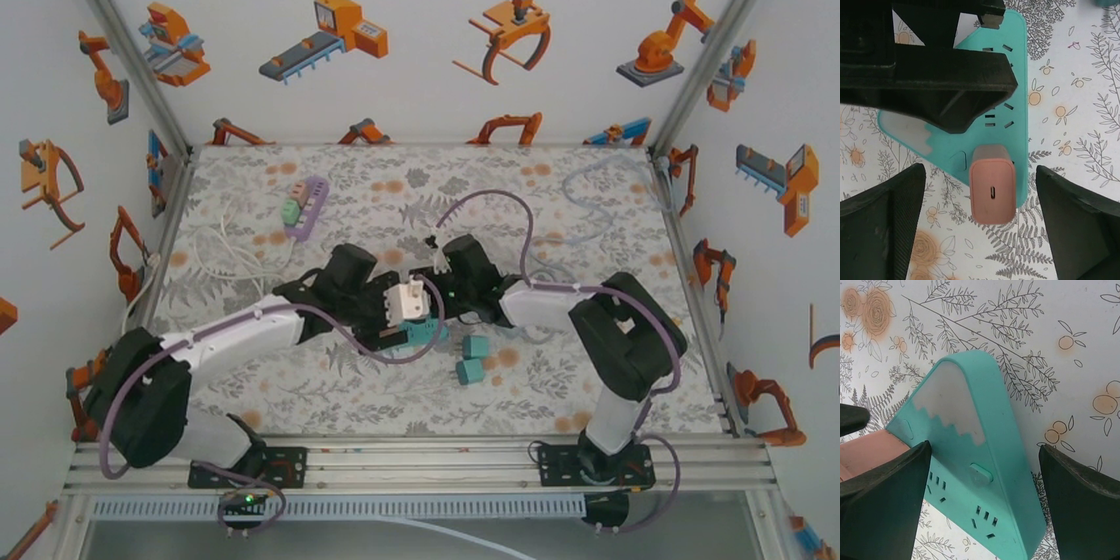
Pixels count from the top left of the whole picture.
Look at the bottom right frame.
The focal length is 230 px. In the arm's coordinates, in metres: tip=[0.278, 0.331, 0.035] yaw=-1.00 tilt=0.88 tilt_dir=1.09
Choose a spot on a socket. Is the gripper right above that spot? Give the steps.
Socket: at (969, 455)
Spot straight below the gripper: (984, 448)
Error right in the picture: about 0.001 m
Error up in the picture: about 0.000 m
Picture right, in the arm's axes = (cos(yaw), sin(yaw)) = (cos(-1.00), sin(-1.00)) = (0.540, -0.841)
Picture up, in the arm's axes = (-sin(yaw), cos(yaw)) = (0.841, 0.540)
Move = error right * picture right + error up * picture up = 0.001 * (0.540, -0.841) + 0.000 * (0.841, 0.540) = (0.001, -0.001) m
Goal = tip + move = (0.278, 0.331) + (0.001, -0.001) = (0.279, 0.330) m
Length of the move = sqrt(0.001^2 + (-0.001)^2) = 0.001 m
Lined up (within 0.02 m)? 0.001 < 0.02, so yes
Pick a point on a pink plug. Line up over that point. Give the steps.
Pink plug: at (855, 451)
Spot straight below the gripper: (984, 448)
Error right in the picture: about -0.072 m
Error up in the picture: about -0.003 m
Picture right, in the arm's axes = (cos(yaw), sin(yaw)) = (cos(-1.00), sin(-1.00)) = (0.540, -0.841)
Picture up, in the arm's axes = (-sin(yaw), cos(yaw)) = (0.841, 0.540)
Move = error right * picture right + error up * picture up = -0.072 * (0.540, -0.841) + (-0.003) * (0.841, 0.540) = (-0.041, 0.059) m
Goal = tip + move = (0.278, 0.331) + (-0.041, 0.059) = (0.237, 0.390) m
Length of the move = sqrt((-0.041)^2 + 0.059^2) = 0.072 m
Lined up before moving (within 0.02 m)? 0.072 >= 0.02, so no
